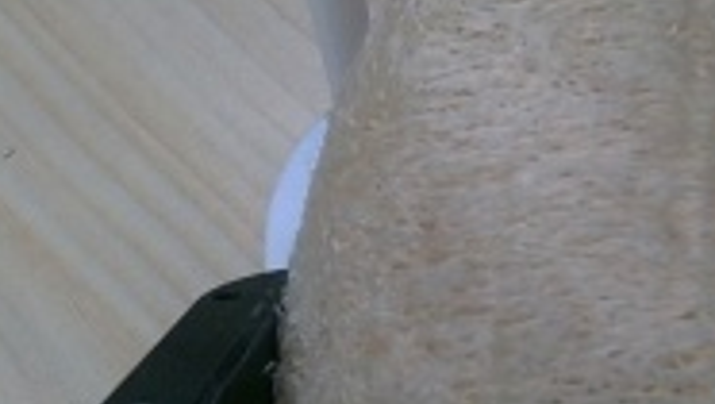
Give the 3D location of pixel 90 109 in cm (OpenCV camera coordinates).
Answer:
(-4.9, -1.7, 16.8)

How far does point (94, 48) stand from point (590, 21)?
0.135 meters

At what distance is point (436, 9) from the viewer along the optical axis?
6.3 centimetres

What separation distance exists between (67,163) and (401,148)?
115 mm

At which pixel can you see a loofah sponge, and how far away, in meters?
[597, 340], 0.051 meters

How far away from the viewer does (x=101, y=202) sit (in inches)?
6.20

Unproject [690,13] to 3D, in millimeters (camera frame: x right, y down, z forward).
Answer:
(24, -14, 59)

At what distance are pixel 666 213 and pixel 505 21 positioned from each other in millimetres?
18

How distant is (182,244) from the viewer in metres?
0.151

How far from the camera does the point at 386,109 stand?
63 millimetres

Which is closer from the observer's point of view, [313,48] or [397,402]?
[397,402]

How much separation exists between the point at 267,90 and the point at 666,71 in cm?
11.5

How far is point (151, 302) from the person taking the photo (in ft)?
0.482

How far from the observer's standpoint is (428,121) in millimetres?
61

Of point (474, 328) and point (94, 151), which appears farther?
point (94, 151)

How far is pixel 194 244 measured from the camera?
0.151m

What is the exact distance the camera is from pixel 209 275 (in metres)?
0.148
